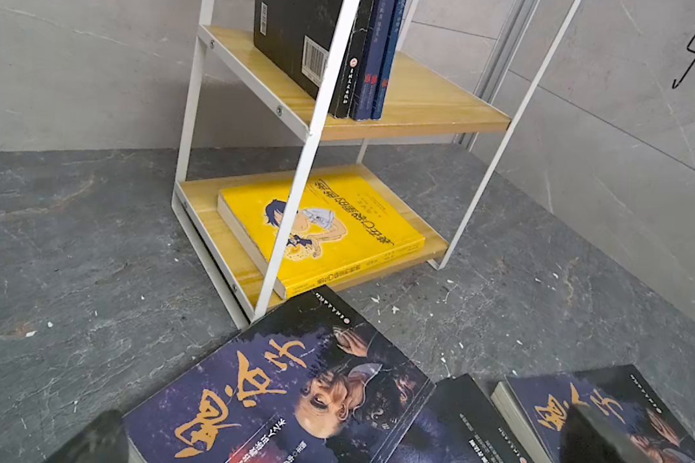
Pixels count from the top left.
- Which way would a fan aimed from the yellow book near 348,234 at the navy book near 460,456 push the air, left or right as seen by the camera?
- Right
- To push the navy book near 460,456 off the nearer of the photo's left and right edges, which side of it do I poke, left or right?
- Left
